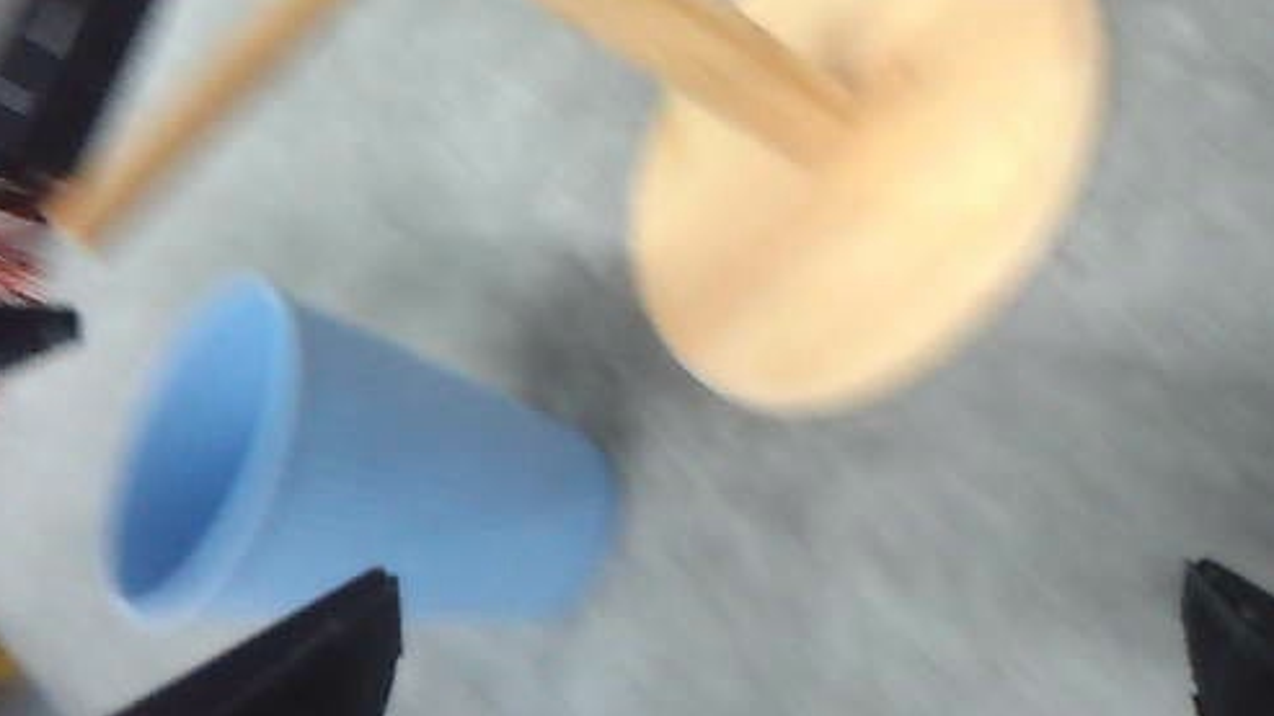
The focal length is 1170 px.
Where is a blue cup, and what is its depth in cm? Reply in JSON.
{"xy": [308, 456], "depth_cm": 23.7}
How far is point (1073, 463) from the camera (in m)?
0.245
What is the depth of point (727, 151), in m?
0.329
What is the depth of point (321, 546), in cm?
24.3
